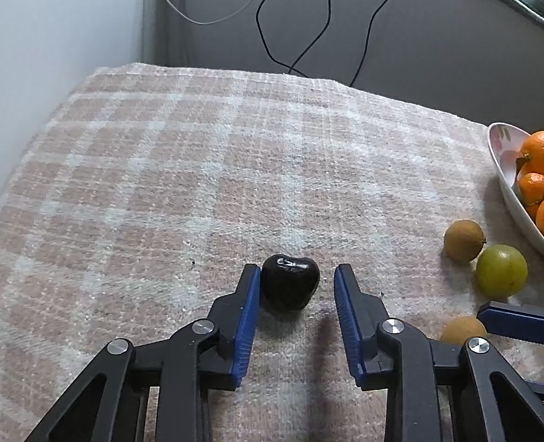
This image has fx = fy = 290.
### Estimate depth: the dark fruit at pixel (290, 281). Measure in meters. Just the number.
0.114

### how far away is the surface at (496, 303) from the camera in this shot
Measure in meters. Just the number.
0.109

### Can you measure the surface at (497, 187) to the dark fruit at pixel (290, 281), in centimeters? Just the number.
21.3

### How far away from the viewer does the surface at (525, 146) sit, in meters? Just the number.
0.178

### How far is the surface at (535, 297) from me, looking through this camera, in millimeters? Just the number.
134

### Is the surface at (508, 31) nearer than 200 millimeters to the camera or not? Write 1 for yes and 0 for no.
0

